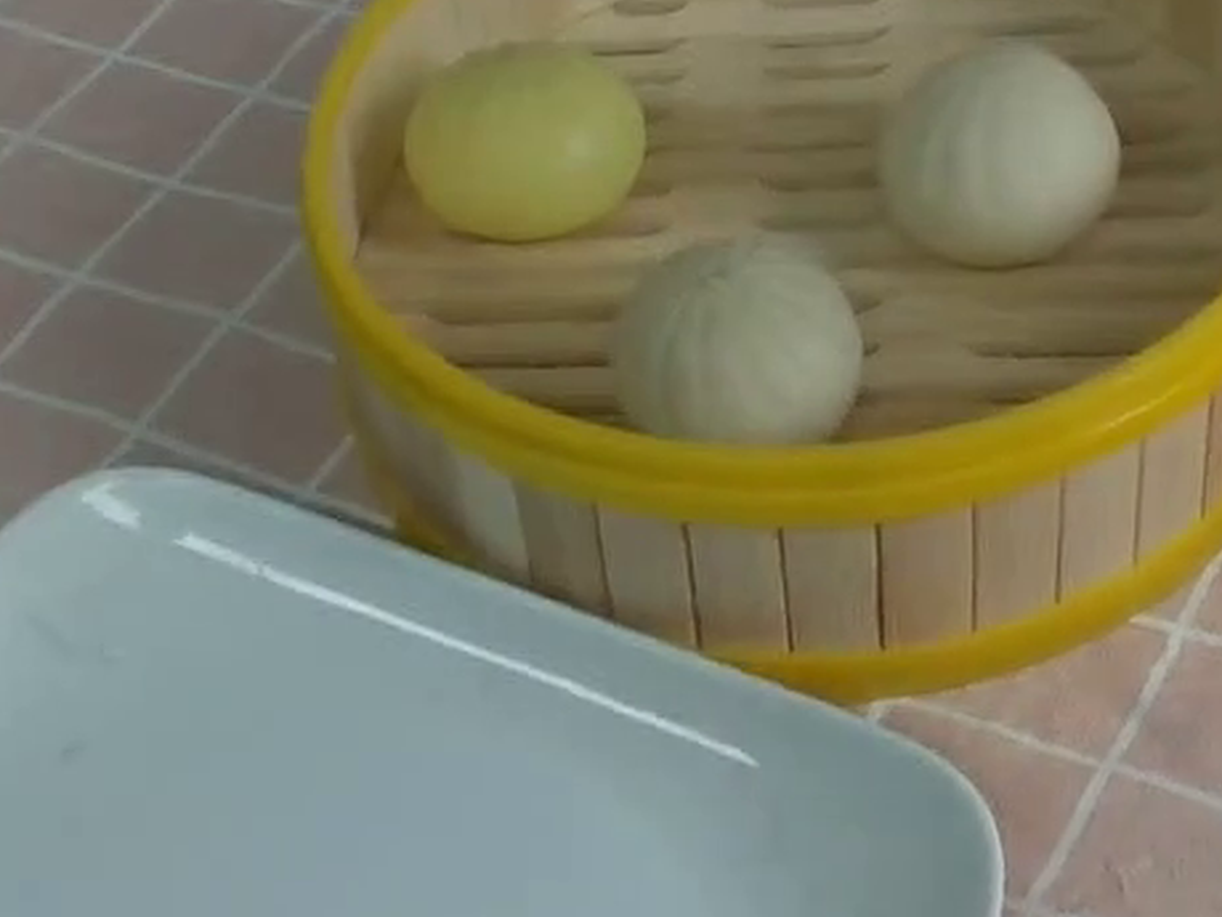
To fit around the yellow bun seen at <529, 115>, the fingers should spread 5cm.
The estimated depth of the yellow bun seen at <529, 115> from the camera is 54cm.
